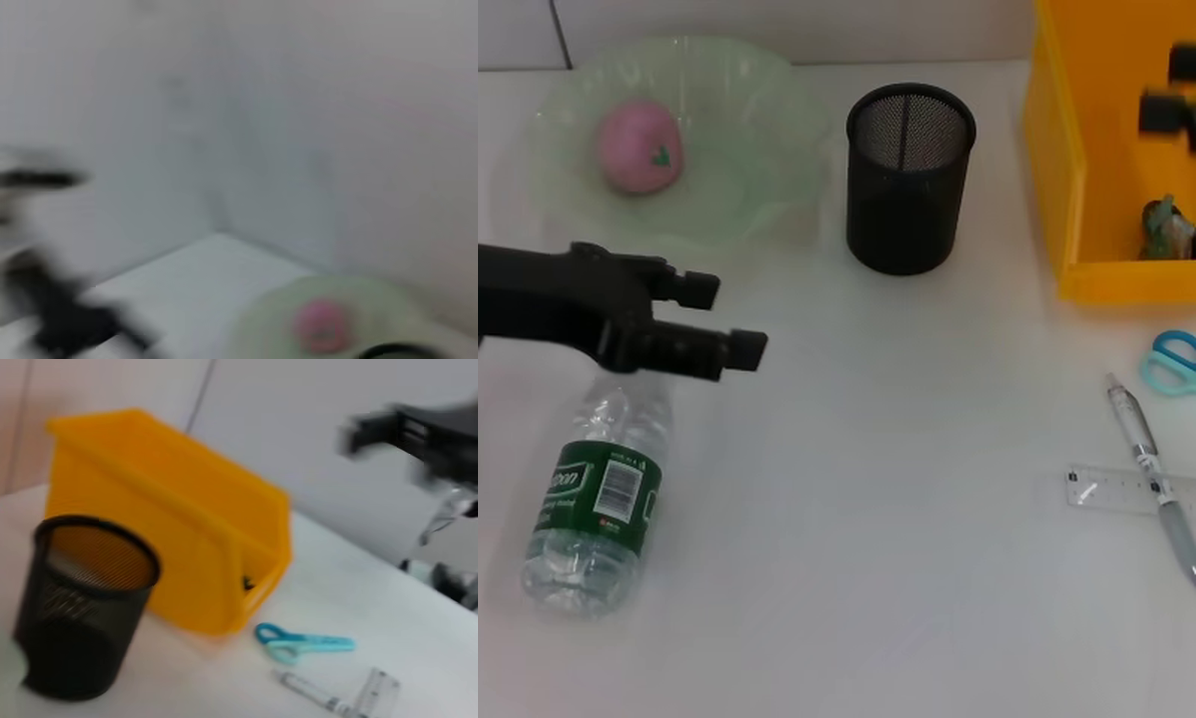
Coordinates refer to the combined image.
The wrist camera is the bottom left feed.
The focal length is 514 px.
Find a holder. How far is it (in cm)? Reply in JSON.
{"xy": [84, 605], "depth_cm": 30.3}
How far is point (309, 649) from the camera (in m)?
0.50
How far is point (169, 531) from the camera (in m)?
0.41
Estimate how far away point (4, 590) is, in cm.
41.3
